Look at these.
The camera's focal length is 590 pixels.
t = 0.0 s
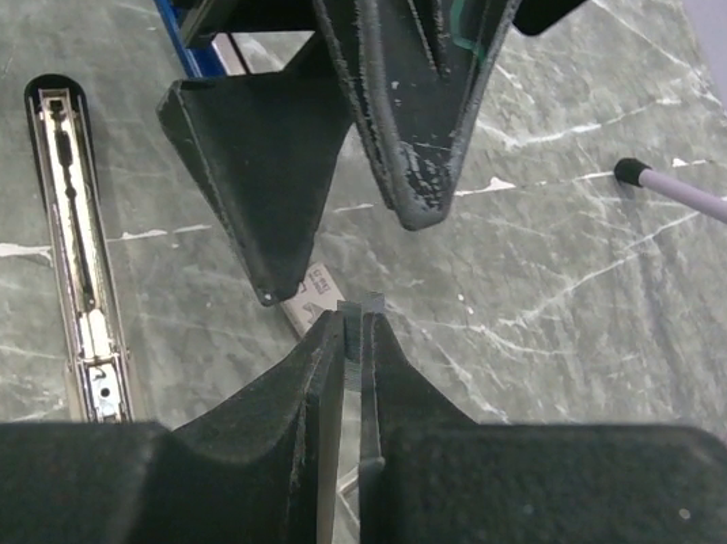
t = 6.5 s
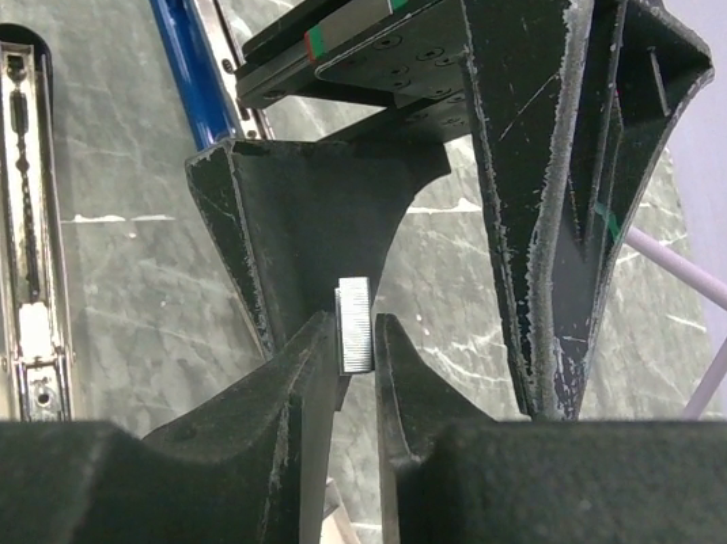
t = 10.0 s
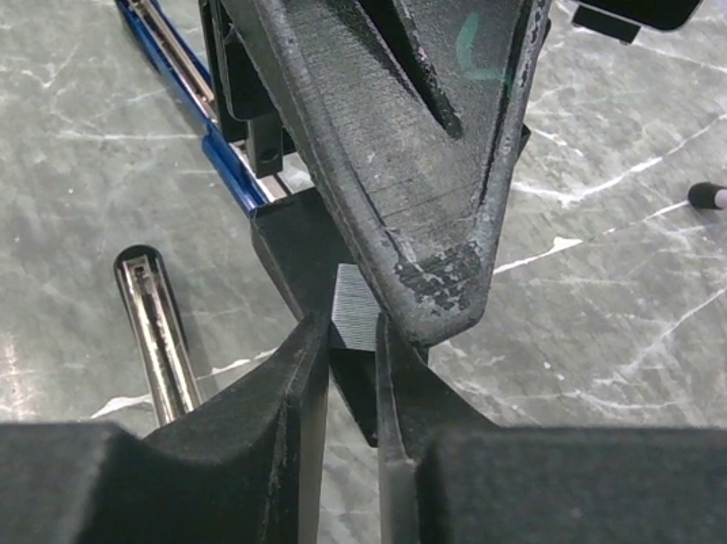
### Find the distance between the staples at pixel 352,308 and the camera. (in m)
~0.153 m.

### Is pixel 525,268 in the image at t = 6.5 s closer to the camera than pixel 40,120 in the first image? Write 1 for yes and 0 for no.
1

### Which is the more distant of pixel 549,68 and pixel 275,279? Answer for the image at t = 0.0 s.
Pixel 549,68.

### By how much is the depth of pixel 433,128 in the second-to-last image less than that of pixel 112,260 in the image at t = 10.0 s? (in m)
0.181 m.

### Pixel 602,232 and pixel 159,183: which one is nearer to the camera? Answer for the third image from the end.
Pixel 159,183.

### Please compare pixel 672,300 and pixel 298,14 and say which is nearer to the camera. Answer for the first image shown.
Pixel 298,14.

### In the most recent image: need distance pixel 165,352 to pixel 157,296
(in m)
~0.033 m.

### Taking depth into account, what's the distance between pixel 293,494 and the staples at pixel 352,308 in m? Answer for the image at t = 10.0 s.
~0.070 m.

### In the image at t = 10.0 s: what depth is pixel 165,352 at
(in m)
~0.319 m.

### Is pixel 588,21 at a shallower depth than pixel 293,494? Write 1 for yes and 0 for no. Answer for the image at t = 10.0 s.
0

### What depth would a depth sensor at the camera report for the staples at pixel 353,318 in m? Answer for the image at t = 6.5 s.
~0.146 m.

